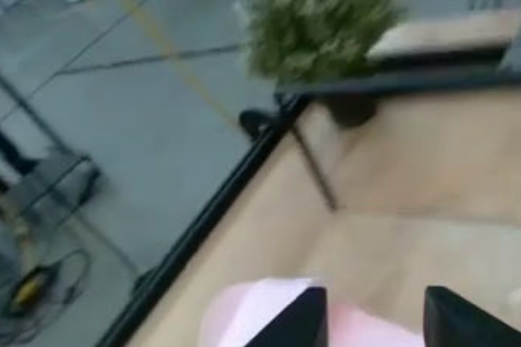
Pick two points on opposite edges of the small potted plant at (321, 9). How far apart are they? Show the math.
Real size ≈ 16.2 cm
Edges: (246, 16), (394, 3)
Size in pixels = √((394 - 246)² + (16 - 3)²) = 149 px
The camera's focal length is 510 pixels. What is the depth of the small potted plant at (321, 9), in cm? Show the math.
Distance from the camera = focal length × real size / size in pixels = 510 × 16.2 / 149 = 55.4 cm
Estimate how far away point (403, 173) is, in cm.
55.6
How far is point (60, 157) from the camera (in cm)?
307.5
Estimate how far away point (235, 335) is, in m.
0.363
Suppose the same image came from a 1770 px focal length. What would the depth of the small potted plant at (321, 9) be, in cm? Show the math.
Distance from the camera = focal length × real size / size in pixels = 1770 × 16.2 / 149 = 192.4 cm
